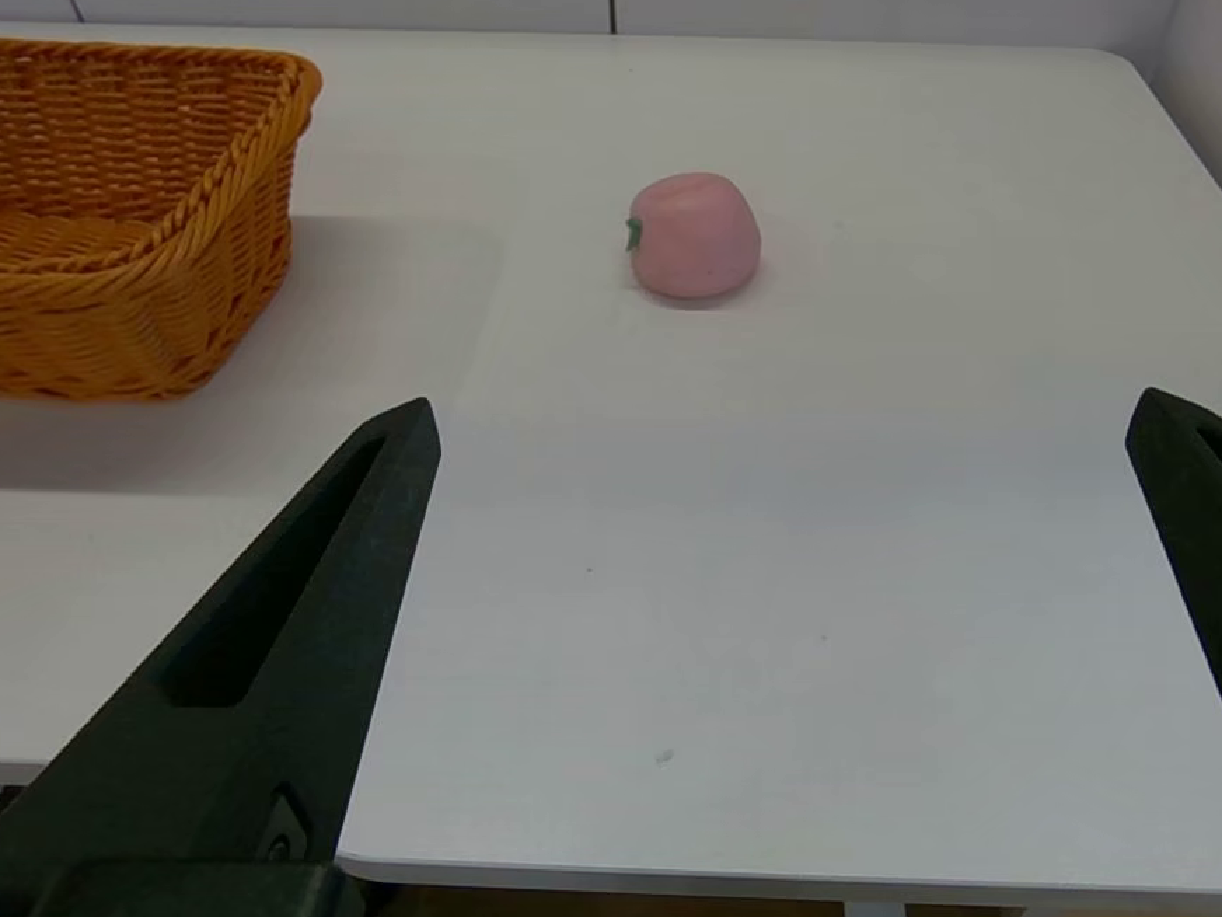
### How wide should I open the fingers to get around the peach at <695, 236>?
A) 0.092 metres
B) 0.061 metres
B)

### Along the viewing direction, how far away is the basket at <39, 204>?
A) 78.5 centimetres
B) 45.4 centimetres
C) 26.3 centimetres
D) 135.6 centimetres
B)

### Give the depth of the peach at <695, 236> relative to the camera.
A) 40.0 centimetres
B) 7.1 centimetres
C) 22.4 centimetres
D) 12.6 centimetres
A)

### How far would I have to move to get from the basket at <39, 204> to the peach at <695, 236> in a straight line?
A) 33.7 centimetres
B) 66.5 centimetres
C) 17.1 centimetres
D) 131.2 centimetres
A)

